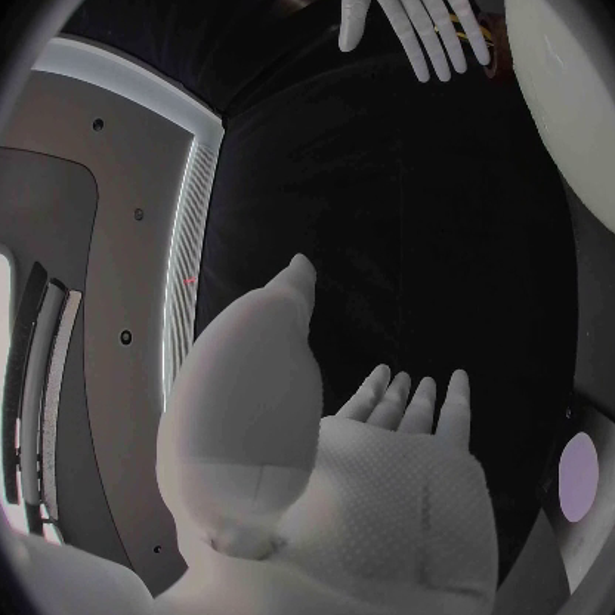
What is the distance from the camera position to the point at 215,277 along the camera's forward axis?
106.7 cm

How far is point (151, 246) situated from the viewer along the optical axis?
0.956 m

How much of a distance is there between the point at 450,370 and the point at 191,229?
1415 mm

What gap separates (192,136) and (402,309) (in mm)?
1471

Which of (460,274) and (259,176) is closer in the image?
(460,274)

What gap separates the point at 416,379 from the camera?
483 mm

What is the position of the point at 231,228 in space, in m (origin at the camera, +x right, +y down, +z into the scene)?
(-0.412, -0.343, 1.014)

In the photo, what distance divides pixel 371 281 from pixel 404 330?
14.8 centimetres

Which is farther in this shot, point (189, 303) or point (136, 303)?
point (189, 303)

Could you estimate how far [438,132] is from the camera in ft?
1.496

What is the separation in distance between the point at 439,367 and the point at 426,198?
0.379 m

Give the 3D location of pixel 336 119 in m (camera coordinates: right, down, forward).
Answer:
(0.110, -0.610, 0.674)

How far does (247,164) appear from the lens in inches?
38.70

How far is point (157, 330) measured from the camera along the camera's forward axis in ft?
3.307

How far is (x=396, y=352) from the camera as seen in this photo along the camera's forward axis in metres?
0.517

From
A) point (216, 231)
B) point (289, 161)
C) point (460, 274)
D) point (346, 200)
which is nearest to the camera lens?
point (460, 274)

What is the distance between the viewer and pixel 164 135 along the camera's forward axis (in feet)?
2.951

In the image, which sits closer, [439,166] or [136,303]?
[439,166]

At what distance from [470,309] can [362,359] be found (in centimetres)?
32.3

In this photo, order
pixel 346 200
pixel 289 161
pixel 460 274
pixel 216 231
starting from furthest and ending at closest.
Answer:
pixel 216 231 → pixel 289 161 → pixel 346 200 → pixel 460 274

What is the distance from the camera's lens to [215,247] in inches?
42.92

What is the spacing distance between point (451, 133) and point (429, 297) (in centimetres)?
42.7

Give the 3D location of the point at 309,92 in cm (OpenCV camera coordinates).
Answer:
(0.3, -83.5, 76.7)
